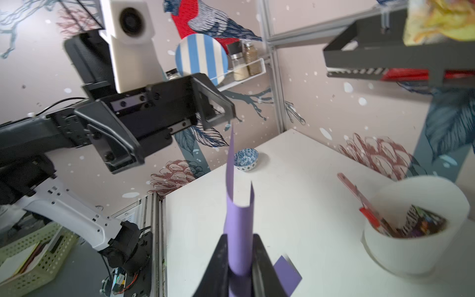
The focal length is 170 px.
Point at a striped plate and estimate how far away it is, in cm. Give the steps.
Position in the image: (200, 57)
Edges: (176, 50), (227, 65)
Span in pixels = √((227 - 176)² + (65 - 50)²) = 53 px
True span ≈ 20.0 cm
Depth = focal length · true span / span in pixels = 170 · 20.0 / 53 = 64.2 cm
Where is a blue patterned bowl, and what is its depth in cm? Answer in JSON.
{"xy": [246, 156], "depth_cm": 77.1}
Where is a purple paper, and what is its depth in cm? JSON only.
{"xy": [240, 215], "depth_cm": 6.5}
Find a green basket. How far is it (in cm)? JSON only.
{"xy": [50, 260], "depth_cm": 57.4}
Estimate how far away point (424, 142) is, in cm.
42.8
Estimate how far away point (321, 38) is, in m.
0.553
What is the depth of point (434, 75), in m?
0.239
